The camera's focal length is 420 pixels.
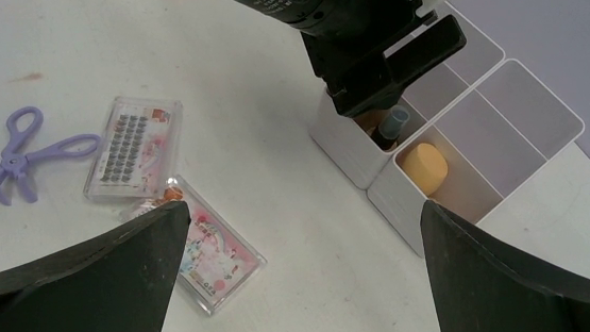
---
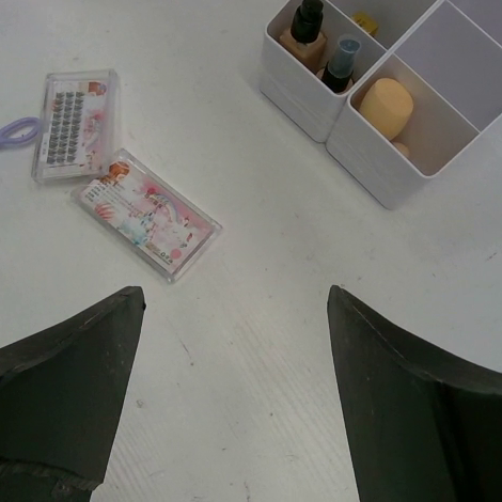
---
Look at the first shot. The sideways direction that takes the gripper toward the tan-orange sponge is right.
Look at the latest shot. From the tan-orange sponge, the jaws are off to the left as seen in the photo.
